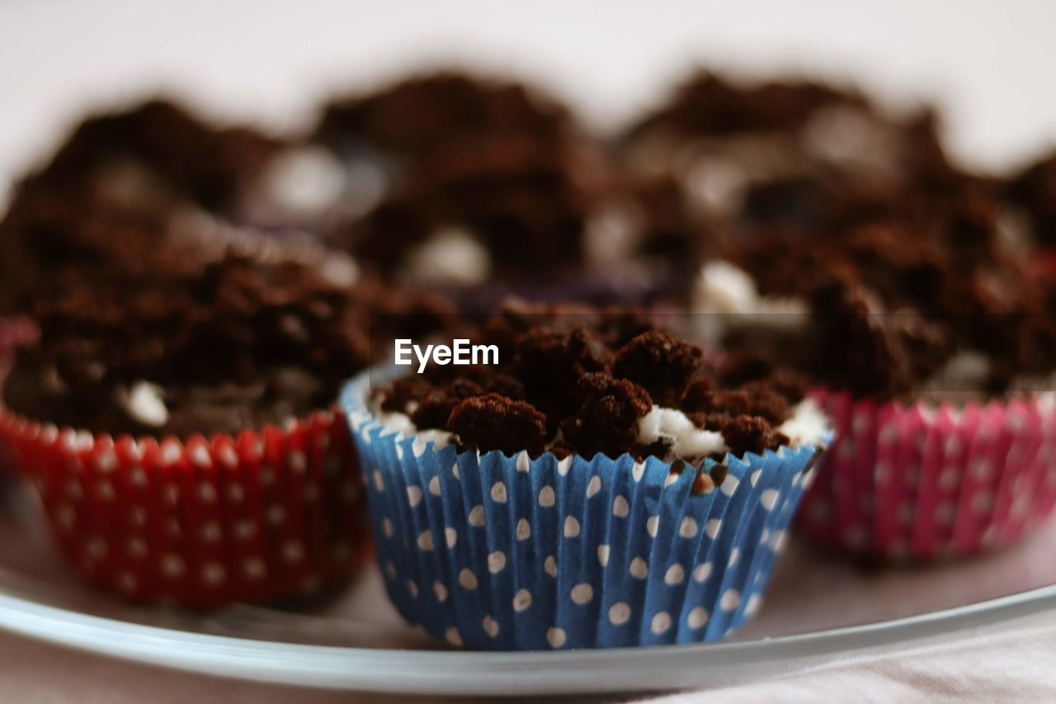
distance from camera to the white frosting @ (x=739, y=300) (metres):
0.27
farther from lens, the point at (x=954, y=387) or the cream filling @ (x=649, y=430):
point at (x=954, y=387)
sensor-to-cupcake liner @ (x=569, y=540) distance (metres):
0.21
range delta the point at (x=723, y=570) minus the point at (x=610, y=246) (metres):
-0.12
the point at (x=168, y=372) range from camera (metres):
0.25
